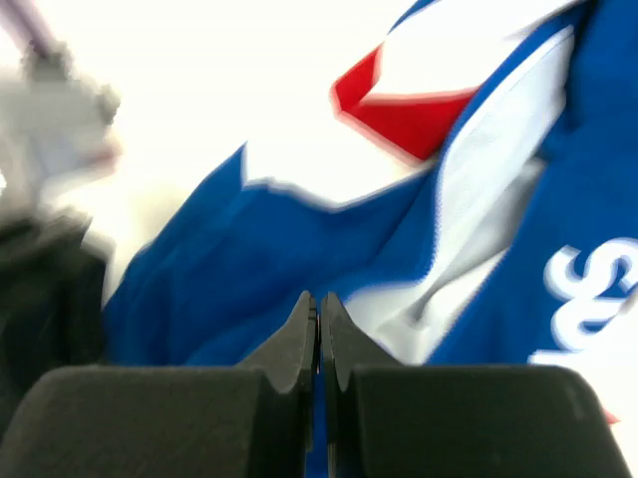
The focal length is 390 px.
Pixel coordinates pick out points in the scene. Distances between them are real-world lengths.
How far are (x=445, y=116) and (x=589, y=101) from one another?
9.2 cm

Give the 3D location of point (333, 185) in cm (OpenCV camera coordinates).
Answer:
(0.6, -3.7, 26.2)

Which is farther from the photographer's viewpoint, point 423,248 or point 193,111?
point 193,111

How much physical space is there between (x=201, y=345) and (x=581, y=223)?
0.777ft

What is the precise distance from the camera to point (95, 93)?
115 millimetres

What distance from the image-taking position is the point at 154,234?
1.025 feet

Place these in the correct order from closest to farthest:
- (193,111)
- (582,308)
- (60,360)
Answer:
(60,360), (582,308), (193,111)

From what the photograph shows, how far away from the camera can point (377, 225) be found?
9.92 inches

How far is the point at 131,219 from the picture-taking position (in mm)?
320

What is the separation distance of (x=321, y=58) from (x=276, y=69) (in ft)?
0.131

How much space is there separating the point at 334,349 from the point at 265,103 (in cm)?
28.4

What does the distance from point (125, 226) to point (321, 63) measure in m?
0.214

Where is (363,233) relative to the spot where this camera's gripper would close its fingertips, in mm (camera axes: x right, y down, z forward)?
(27, -28, 102)

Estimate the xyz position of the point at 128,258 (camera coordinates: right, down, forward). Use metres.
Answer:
(-0.156, 0.013, 0.310)

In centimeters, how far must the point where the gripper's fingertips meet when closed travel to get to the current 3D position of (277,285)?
9.7

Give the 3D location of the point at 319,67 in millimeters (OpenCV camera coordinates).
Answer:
(-4, -149, 333)

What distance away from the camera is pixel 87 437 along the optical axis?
31mm

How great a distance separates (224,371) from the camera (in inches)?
1.35

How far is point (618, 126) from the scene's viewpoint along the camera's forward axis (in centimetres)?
23.6

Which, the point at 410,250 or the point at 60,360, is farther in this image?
the point at 410,250

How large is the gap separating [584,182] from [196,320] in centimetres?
25.2

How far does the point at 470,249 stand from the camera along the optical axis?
266mm

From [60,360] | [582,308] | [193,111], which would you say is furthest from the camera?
[193,111]

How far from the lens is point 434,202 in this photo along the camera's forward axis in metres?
0.240

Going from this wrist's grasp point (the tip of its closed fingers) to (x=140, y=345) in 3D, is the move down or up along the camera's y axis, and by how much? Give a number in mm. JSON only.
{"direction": "down", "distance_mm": 43}

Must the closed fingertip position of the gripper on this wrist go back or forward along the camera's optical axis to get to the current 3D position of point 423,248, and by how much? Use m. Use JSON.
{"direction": "forward", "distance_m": 0.085}

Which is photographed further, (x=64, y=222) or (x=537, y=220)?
(x=537, y=220)
